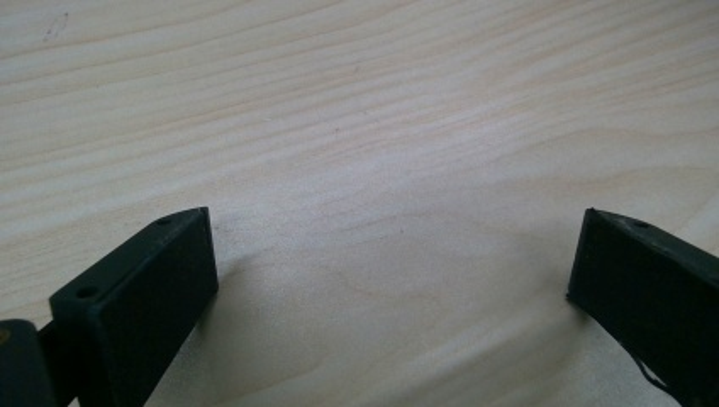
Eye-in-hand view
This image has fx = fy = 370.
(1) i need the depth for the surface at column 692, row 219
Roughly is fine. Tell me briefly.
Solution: It's about 10 cm away.
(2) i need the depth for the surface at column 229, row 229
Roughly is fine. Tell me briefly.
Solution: It's about 10 cm away.
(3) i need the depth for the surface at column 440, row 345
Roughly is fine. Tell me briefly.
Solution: It's about 9 cm away.
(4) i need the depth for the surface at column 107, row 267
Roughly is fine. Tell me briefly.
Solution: It's about 6 cm away.
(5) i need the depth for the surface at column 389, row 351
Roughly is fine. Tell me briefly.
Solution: It's about 9 cm away.
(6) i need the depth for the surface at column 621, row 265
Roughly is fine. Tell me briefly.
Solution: It's about 7 cm away.
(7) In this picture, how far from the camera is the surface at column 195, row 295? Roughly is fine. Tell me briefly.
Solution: Maybe 8 cm.
